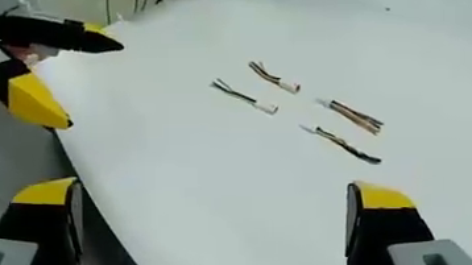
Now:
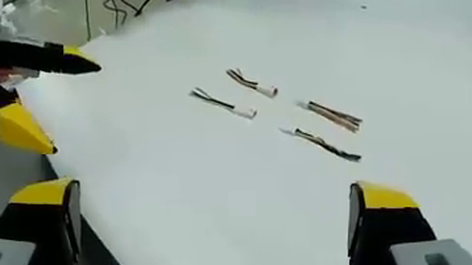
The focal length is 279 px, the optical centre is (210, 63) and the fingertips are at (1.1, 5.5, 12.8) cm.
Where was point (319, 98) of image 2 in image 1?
[341, 98]
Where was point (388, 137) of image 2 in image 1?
[406, 138]
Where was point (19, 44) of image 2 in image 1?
[37, 20]
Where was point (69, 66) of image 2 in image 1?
[89, 45]
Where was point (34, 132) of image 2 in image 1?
[49, 104]
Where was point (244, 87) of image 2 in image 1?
[266, 82]
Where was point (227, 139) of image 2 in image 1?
[245, 133]
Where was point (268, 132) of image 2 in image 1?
[288, 128]
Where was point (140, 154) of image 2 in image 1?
[156, 142]
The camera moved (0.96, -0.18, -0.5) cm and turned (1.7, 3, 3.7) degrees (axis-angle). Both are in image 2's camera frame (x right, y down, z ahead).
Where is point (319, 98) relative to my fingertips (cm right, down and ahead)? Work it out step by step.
In image 1: (341, 98)
Lens distortion: too large to triangulate
Estimated depth ≈ 32.1 cm
Right of the camera ≈ 13.3 cm
Down from the camera ≈ 4.2 cm
Offset = (right, down, depth) - fingertips = (13.3, 4.2, 32.1) - (1.1, 5.5, 12.8) = (12.2, -1.3, 19.3) cm
Between the fingers? no
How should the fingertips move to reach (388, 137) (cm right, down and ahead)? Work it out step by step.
In image 1: (406, 138)
Lens distortion: too large to triangulate
Estimated depth ≈ 24.4 cm
Right of the camera ≈ 18.8 cm
Down from the camera ≈ 7.9 cm
Offset = (right, down, depth) - fingertips = (18.8, 7.9, 24.4) - (1.1, 5.5, 12.8) = (17.7, 2.4, 11.6) cm
Between the fingers? no
